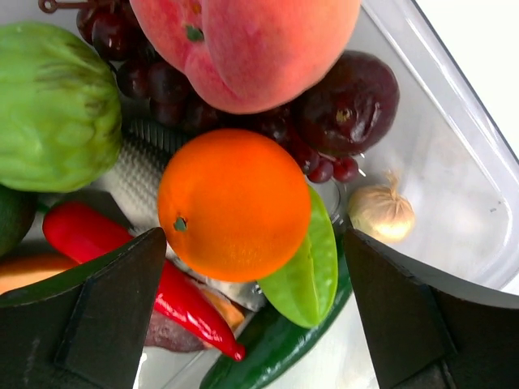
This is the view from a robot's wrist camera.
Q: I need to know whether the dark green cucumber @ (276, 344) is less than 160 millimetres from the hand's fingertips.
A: yep
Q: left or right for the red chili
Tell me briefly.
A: My answer: left.
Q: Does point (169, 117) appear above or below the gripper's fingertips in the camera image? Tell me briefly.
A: Point (169, 117) appears above the gripper's fingertips in the camera image.
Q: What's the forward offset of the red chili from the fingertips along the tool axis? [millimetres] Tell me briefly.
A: Around 23 millimetres to go.
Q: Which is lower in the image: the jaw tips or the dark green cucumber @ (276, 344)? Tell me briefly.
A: The dark green cucumber @ (276, 344) is lower in the image.
